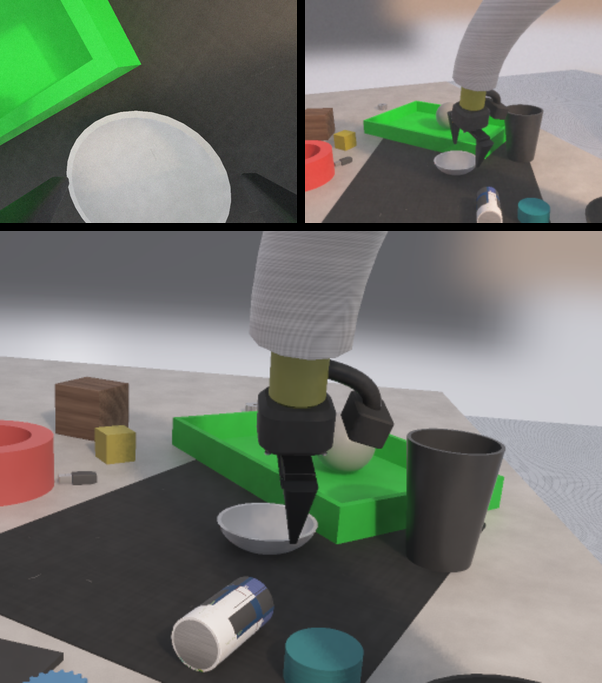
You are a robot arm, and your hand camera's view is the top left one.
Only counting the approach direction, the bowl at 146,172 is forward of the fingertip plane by 2.9 centimetres.
